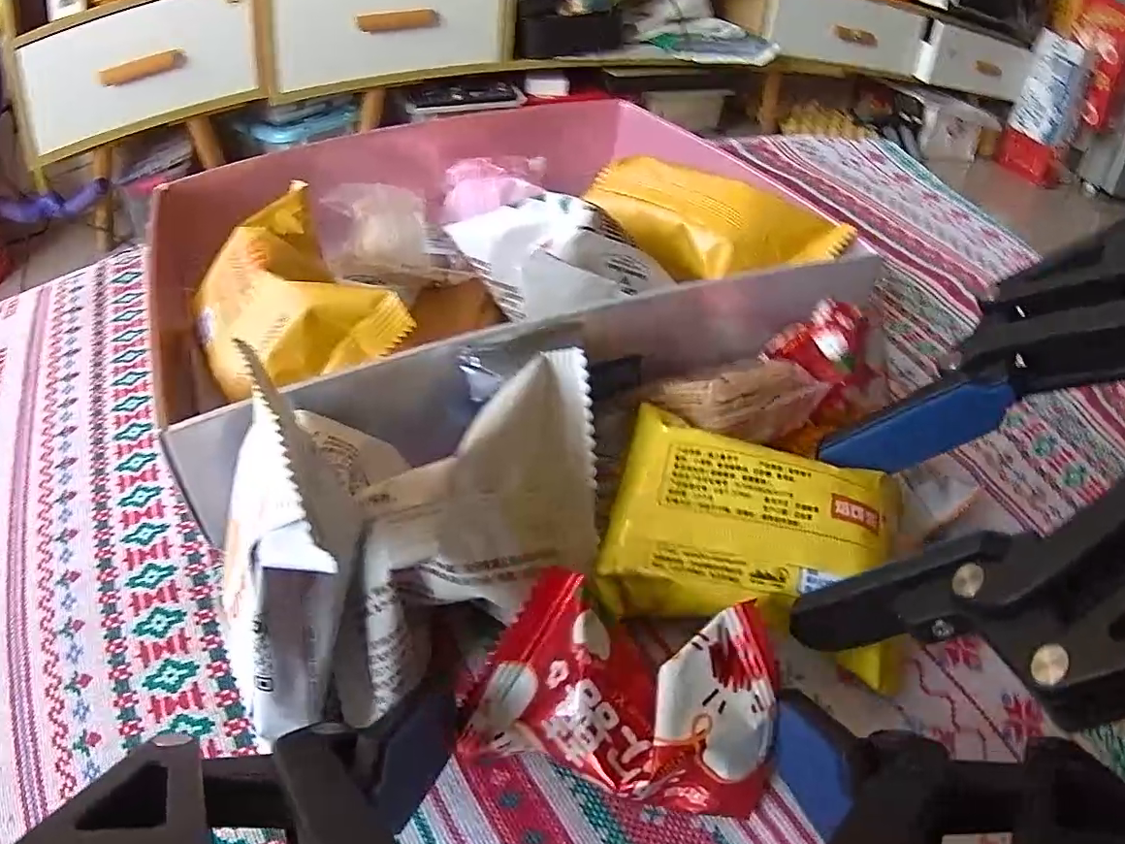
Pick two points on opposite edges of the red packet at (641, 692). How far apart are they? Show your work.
Real span ≈ 5.9 cm
Opposite edges: (484, 665), (774, 716)
Span in pixels = √((774 − 484)² + (716 − 665)²) = 294 px
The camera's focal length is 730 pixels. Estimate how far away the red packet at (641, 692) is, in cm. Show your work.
Depth = focal length × real span / span in pixels = 730 × 5.9 / 294 = 14.6 cm
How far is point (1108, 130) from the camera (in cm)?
158.4
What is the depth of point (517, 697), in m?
0.141
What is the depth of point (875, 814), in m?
0.079
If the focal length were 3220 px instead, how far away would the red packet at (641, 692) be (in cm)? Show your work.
Depth = focal length × real span / span in pixels = 3220 × 5.9 / 294 = 64.6 cm
